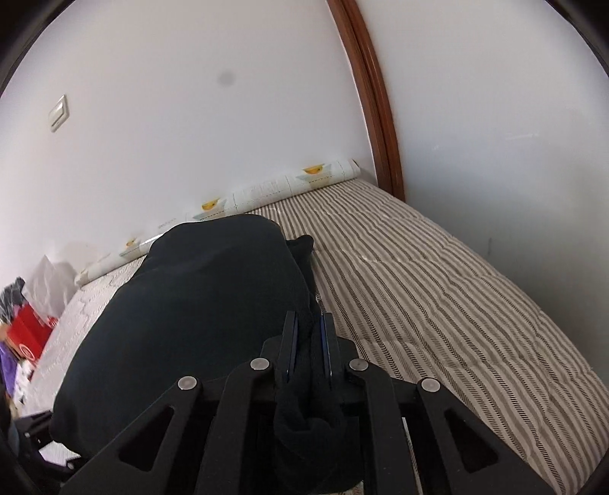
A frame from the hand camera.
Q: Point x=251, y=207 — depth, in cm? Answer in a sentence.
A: From the viewpoint of this photo, point x=251, y=207 is 49.6 centimetres away.
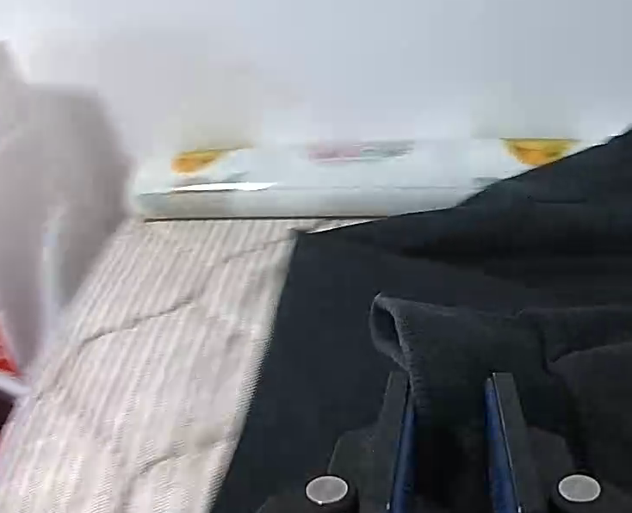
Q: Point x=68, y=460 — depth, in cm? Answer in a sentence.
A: From the viewpoint of this photo, point x=68, y=460 is 25.3 centimetres away.
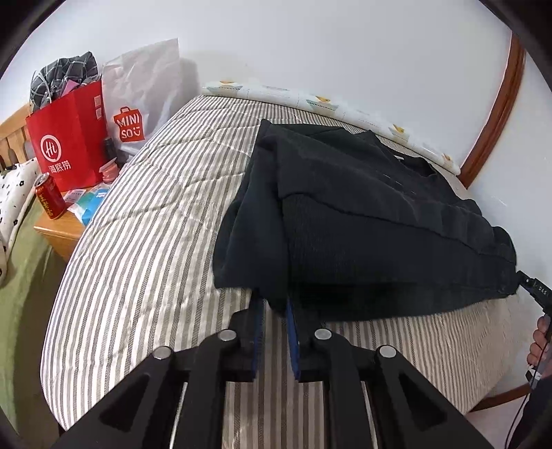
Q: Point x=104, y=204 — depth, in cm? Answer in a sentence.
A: From the viewpoint of this photo, point x=104, y=204 is 18.1 centimetres away.
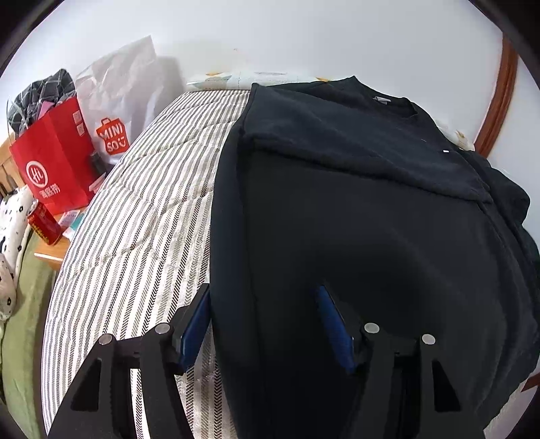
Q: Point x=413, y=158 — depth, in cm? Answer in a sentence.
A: From the viewpoint of this photo, point x=413, y=158 is 21.7 centimetres away.
